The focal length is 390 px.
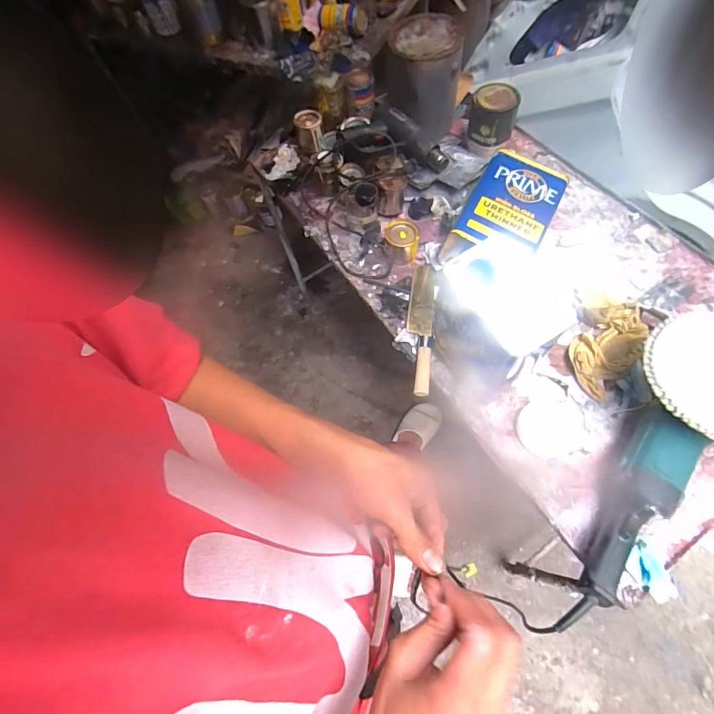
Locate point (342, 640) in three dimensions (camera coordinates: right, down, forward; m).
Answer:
(-0.012, 0.251, 0.345)

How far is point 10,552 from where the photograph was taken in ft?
0.488

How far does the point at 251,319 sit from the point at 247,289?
16.8 cm

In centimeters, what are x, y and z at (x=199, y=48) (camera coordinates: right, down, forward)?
(-54.9, -107.6, 133.4)

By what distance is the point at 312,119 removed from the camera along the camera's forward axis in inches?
39.80

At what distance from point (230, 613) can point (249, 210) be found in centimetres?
190.7

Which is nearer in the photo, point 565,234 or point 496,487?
point 565,234

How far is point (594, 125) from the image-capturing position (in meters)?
1.242

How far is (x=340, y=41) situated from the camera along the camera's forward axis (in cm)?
120.7

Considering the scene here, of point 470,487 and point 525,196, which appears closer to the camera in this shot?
point 525,196

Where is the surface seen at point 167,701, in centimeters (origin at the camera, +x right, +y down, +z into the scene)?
(-10.5, 19.0, 21.7)

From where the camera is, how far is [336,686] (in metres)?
0.344

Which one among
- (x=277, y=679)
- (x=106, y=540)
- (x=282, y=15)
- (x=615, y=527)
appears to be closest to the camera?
(x=106, y=540)

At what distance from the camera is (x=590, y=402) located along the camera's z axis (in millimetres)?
674

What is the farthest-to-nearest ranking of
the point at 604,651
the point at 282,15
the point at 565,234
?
the point at 282,15
the point at 604,651
the point at 565,234

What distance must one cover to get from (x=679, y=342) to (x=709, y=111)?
1.383 meters

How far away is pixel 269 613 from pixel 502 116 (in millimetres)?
988

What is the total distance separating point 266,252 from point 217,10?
877 millimetres

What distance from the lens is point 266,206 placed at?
179.9 centimetres

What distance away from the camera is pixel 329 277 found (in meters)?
1.759

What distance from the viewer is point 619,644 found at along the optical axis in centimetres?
106.1

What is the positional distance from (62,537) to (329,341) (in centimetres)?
144.7

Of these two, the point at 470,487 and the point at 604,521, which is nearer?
the point at 604,521
